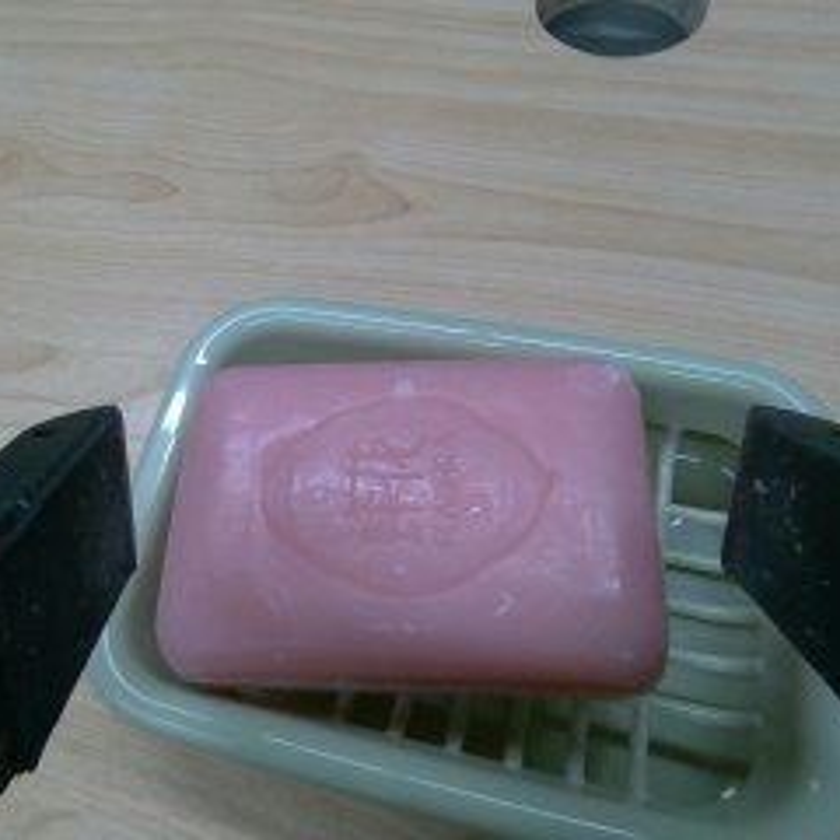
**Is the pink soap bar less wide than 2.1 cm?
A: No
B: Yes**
A: No

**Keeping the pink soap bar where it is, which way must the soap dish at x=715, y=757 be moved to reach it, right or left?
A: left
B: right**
A: left

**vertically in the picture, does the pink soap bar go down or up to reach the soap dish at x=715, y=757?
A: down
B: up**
A: down

